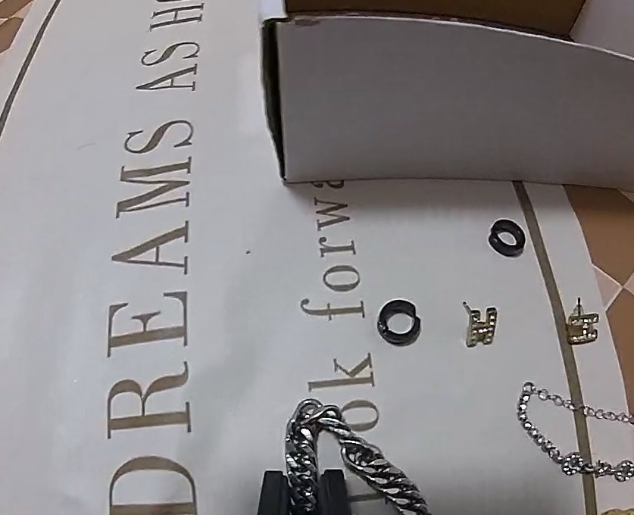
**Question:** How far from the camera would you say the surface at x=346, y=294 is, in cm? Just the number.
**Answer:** 14.6

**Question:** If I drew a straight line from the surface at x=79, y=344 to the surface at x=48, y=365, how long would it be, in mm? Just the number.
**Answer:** 14

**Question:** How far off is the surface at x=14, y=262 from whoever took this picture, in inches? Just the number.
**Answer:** 5.9

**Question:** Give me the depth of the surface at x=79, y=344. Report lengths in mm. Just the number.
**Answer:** 136

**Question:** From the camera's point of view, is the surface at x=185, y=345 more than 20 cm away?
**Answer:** No.

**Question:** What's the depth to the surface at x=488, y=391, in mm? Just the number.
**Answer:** 132

